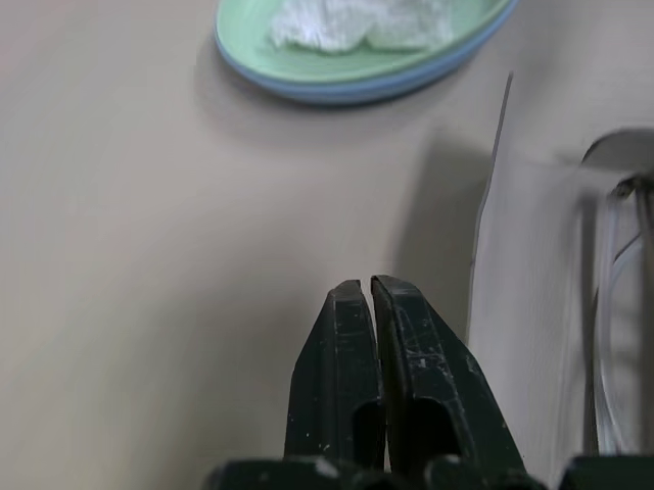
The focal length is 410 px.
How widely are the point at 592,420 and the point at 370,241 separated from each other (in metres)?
0.102

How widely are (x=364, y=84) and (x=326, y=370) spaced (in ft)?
0.552

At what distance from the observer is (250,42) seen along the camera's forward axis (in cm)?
24.5

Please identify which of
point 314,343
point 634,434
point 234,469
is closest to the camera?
point 234,469

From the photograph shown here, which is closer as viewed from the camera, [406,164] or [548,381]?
[548,381]

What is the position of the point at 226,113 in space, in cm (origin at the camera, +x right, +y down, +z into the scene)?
(-6.0, -8.0, 23.9)

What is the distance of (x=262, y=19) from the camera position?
252 mm

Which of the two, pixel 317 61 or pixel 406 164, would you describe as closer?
pixel 406 164

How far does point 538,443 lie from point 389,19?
216 millimetres

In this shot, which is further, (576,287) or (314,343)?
(576,287)

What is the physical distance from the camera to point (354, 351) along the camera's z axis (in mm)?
67

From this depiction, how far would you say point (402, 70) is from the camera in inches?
7.58

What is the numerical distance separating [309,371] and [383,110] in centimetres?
17.6

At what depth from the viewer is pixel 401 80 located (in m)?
0.196

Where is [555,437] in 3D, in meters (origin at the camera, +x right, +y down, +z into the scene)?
(0.072, 0.060, 0.126)

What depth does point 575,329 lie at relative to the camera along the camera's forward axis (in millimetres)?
138

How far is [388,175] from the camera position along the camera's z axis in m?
0.193

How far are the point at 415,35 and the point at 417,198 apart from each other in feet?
0.307

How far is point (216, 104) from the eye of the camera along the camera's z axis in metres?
0.245

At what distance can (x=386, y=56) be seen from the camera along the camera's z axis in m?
0.219

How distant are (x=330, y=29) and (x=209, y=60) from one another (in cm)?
8.6

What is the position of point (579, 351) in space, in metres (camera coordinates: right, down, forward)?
(0.086, 0.035, 0.135)

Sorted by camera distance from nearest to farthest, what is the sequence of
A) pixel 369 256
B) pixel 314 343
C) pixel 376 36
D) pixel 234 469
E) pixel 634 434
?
pixel 234 469 < pixel 314 343 < pixel 634 434 < pixel 369 256 < pixel 376 36
